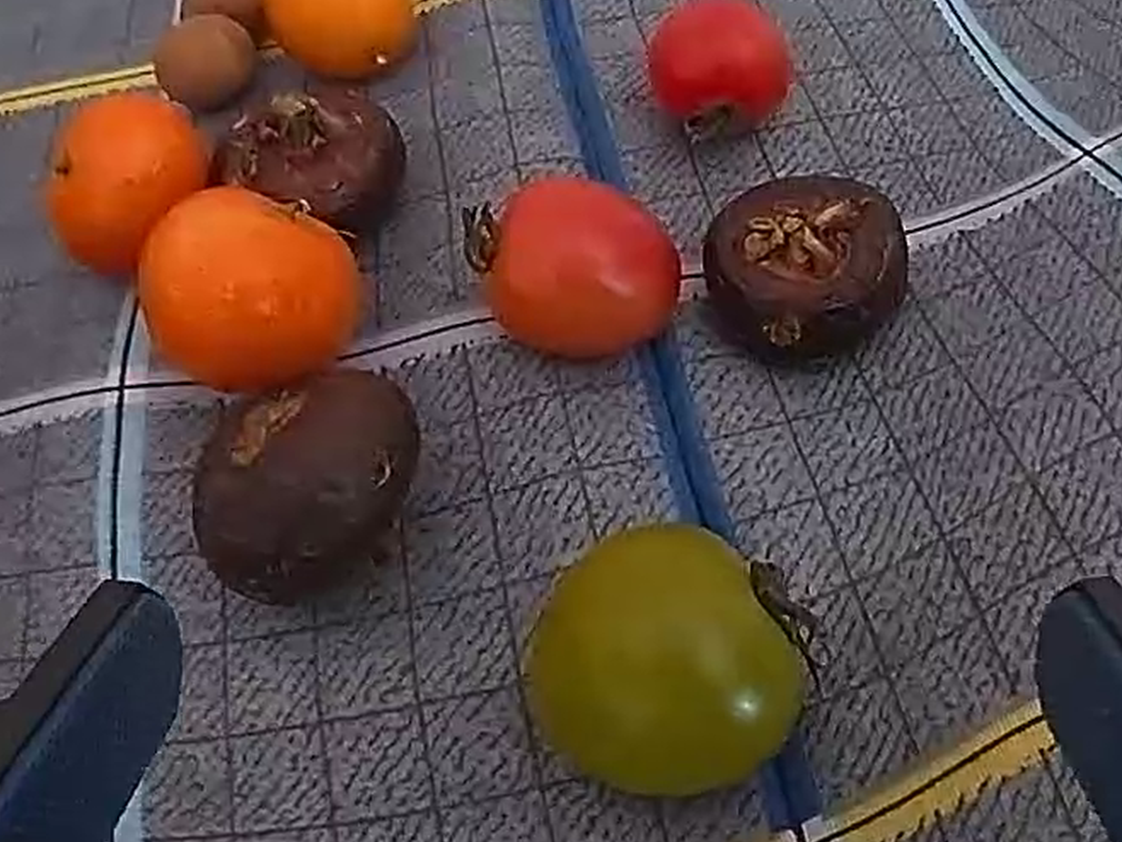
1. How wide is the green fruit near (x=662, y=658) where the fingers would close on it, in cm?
About 3.7 cm across.
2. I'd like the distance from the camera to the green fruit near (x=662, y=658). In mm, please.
Its depth is about 127 mm.
